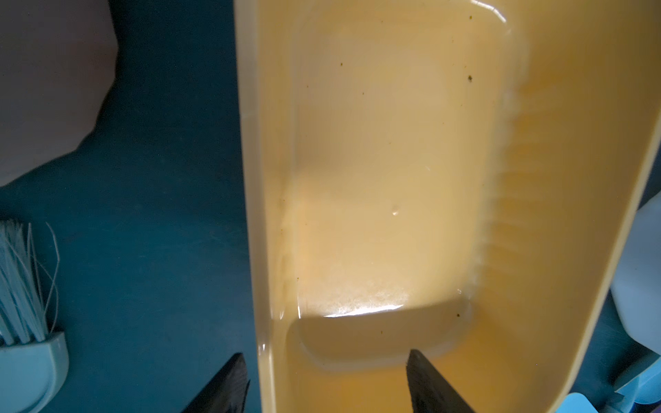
To line the gripper up with the yellow tub @ (451, 131), it should move 78 mm right and 69 mm up.
